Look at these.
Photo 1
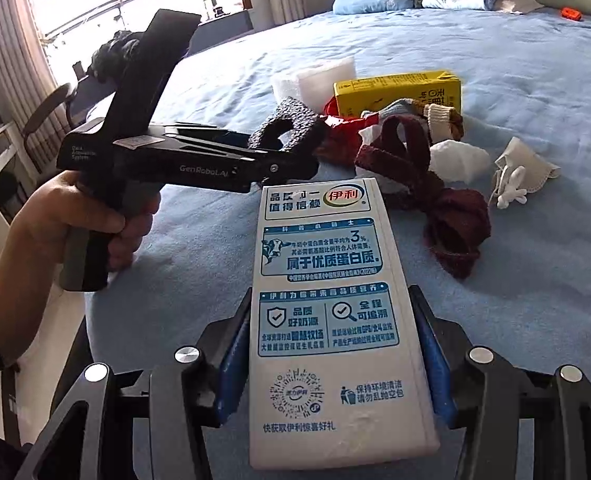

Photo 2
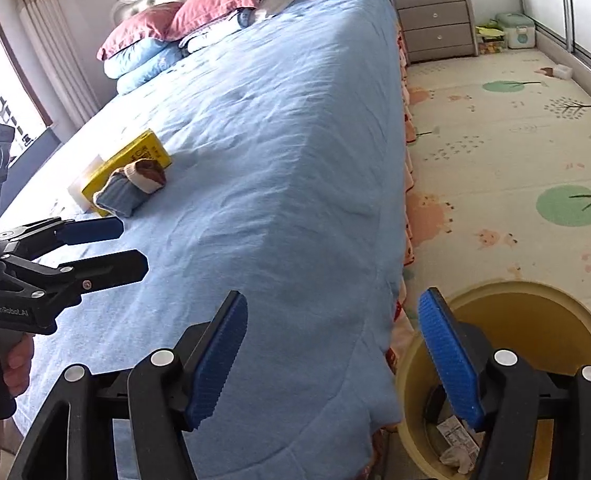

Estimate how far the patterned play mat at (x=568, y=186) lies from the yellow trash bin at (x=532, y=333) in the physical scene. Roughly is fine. Roughly 0.57 metres
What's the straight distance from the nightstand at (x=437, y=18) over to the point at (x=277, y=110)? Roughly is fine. Roughly 1.53 metres
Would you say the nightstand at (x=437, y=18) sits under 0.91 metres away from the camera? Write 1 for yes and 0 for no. 0
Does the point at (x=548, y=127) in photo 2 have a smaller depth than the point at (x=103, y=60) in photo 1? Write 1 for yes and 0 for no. 1
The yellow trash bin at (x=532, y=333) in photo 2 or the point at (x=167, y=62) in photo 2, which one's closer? The yellow trash bin at (x=532, y=333) in photo 2
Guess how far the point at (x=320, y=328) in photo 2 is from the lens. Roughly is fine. Roughly 0.23 metres
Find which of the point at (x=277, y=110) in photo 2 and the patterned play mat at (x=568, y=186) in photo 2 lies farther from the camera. The patterned play mat at (x=568, y=186) in photo 2
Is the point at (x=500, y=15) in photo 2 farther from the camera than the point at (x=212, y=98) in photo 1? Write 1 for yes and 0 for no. 1
